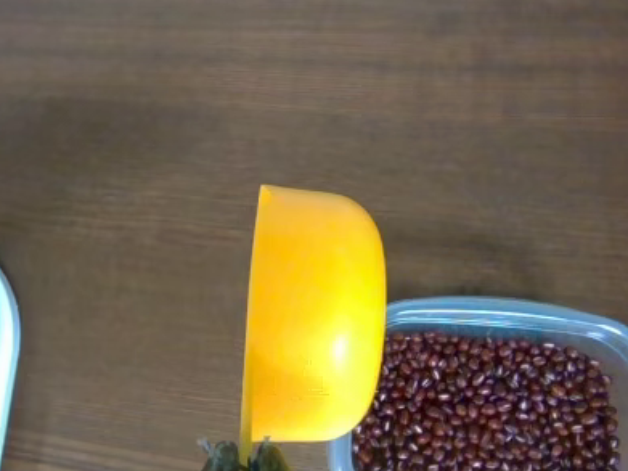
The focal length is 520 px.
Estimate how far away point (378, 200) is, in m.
0.353
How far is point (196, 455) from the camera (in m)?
0.323
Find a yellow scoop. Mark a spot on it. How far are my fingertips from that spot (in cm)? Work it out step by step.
Where the fingertips would meet: at (253, 470), depth: about 9.5 cm
Yellow scoop: at (317, 293), depth: about 10.2 cm
Ahead = object depth - fingertip depth = 10.2 - 9.5 = 0.7 cm
Right of the fingertips: about 1.2 cm
Down from the fingertips: about -3.2 cm
Straight-line distance = sqrt(ahead^2 + right^2 + down^2) = sqrt(0.7^2 + 1.2^2 + (-3.2)^2) = 3.5 cm
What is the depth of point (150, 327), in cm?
34.3
